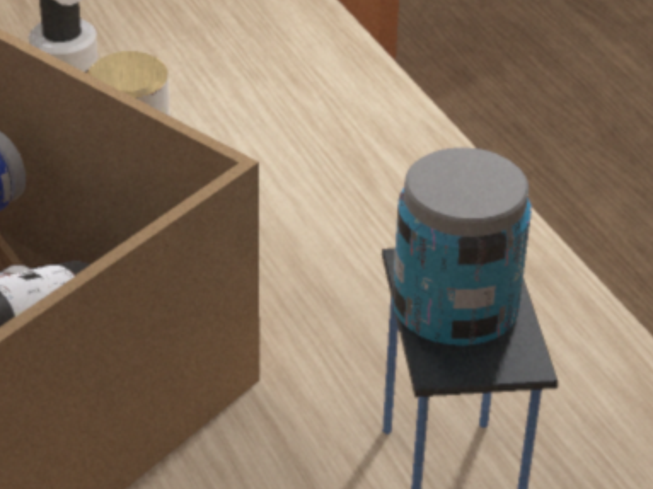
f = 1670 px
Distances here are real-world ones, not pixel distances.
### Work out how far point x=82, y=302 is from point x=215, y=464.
about 0.23 m

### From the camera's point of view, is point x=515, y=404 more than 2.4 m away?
no

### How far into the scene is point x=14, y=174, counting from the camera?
about 1.32 m

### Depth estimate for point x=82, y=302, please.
about 1.11 m

